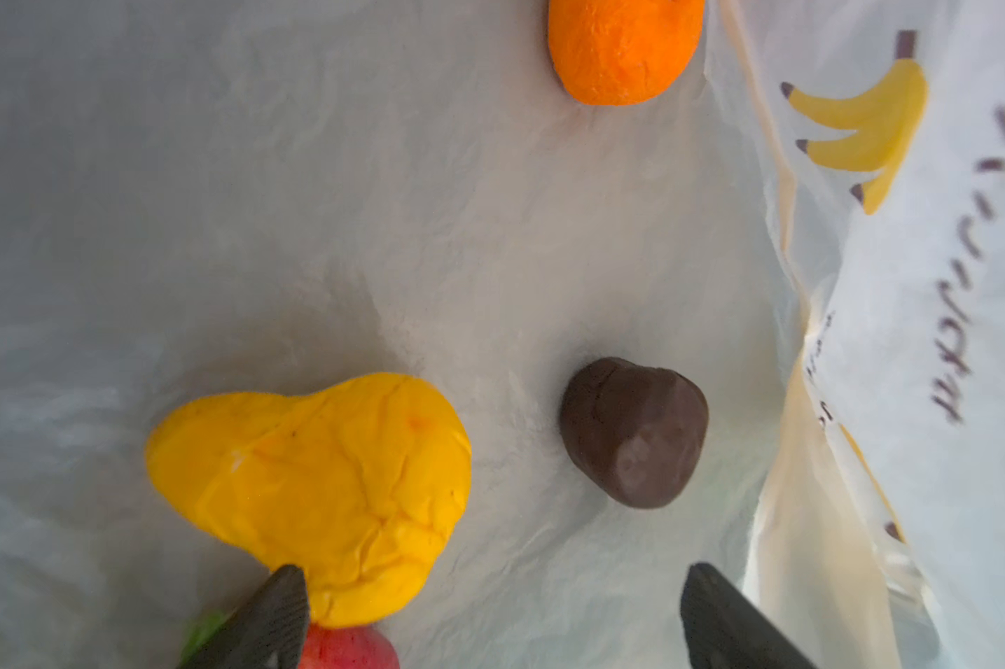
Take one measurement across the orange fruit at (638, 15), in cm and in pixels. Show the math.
Actual size ≈ 5.2 cm
Endpoints: (548, 15), (702, 15)
Size in pixels = 702 - 548 = 154 px
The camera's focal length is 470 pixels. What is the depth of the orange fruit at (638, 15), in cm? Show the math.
Distance from the camera = focal length × actual size / size in pixels = 470 × 5.2 / 154 = 15.9 cm
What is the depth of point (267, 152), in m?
0.13
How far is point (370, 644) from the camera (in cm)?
14.7
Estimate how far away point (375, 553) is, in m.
0.11
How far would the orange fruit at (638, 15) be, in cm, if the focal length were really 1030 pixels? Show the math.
Distance from the camera = focal length × actual size / size in pixels = 1030 × 5.2 / 154 = 34.8 cm
